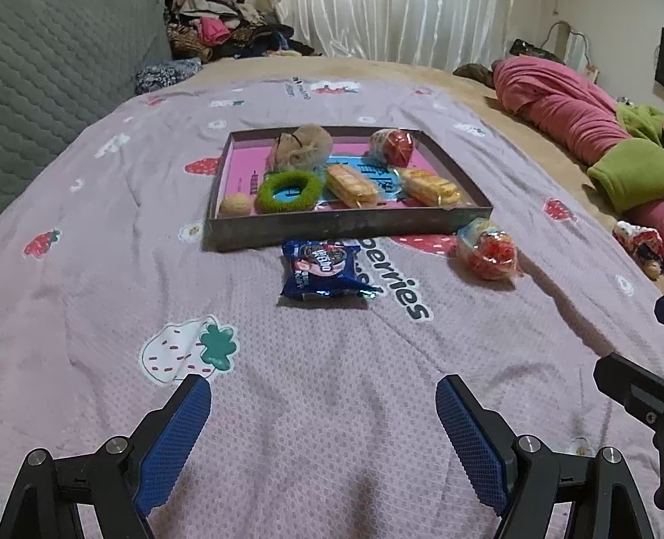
Question: Point (376,108) vs the red wrapped ball at (392,147): how much deeper into the scene is the first? Round it. Use a full sentence. If something is missing from the image, reply unknown.
Answer: Compared with the red wrapped ball at (392,147), point (376,108) is farther from the lens by 0.21 m.

Question: Point to the shallow dark box, then give the depth in meters. If something is missing from the image, reply unknown.
Answer: (341,230), 0.31 m

